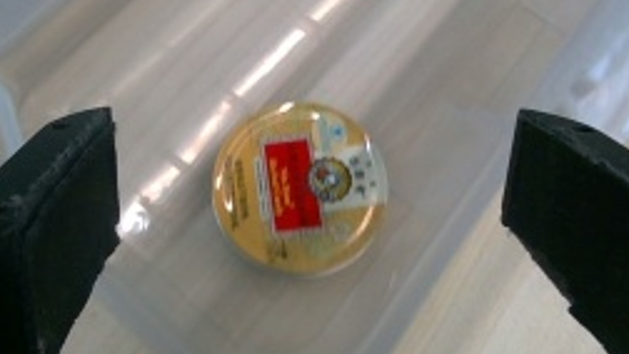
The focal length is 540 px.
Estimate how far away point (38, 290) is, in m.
0.068
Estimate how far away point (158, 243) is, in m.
0.231
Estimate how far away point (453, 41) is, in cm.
26.9
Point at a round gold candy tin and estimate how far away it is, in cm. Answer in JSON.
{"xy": [298, 170], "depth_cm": 21.5}
